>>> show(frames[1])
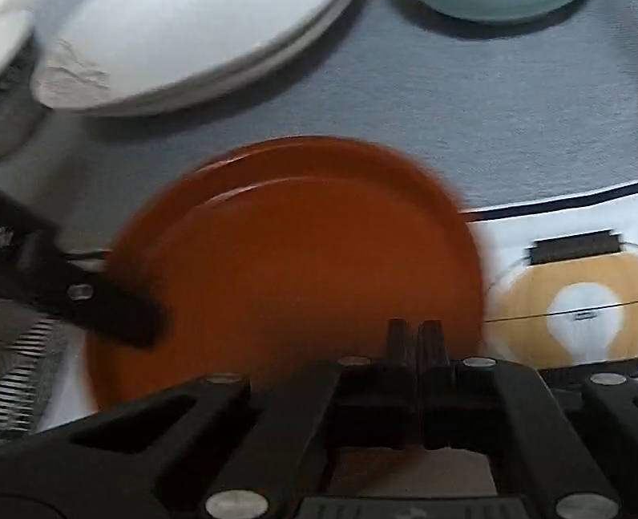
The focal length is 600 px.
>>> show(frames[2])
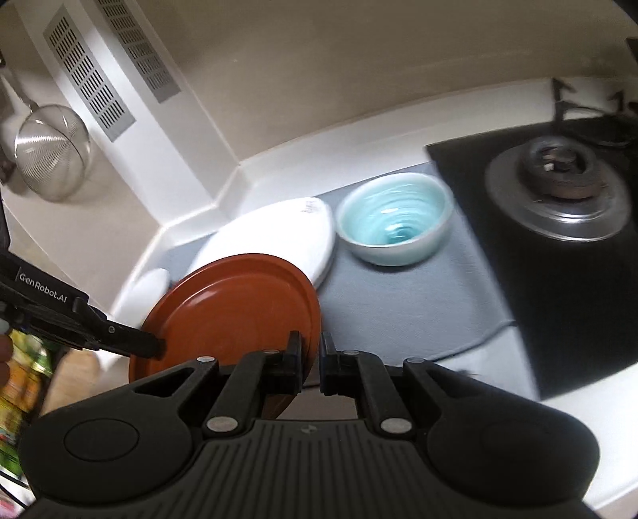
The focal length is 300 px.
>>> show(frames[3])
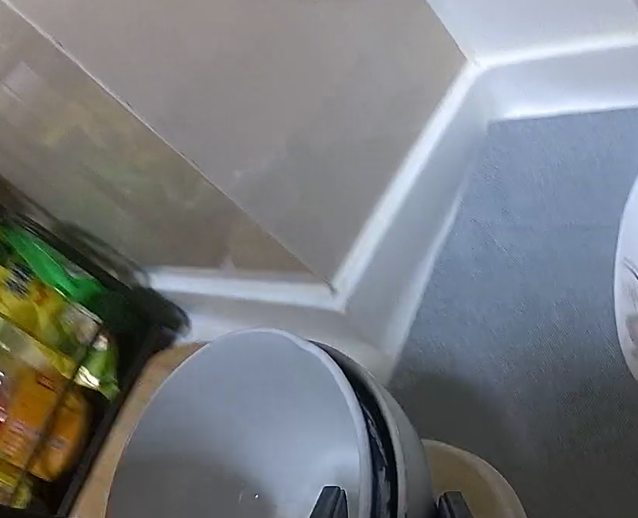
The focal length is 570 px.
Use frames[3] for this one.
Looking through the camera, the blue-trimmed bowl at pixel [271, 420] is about 18.4 centimeters away.
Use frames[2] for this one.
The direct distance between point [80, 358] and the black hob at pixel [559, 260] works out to 77.5 centimeters.
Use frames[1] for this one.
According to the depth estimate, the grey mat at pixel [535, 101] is 23.2 centimeters from the camera.
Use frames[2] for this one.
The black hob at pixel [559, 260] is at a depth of 21.2 centimeters.
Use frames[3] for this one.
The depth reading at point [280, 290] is 40.5 centimeters.
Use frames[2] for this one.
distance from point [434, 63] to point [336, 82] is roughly 17.8 centimeters
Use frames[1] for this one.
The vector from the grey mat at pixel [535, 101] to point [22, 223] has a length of 19.8 centimeters.
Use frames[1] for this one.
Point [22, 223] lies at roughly 14.1 centimeters from the camera.
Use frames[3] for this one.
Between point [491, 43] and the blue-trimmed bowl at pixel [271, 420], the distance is 34.7 centimeters.
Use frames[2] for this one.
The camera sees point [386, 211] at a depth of 33.3 centimeters.
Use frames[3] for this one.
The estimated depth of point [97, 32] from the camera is 26.7 centimeters.
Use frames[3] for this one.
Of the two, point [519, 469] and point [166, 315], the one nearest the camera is point [519, 469].
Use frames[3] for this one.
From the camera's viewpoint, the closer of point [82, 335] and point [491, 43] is point [491, 43].
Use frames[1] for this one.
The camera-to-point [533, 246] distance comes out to 19.9 centimeters.
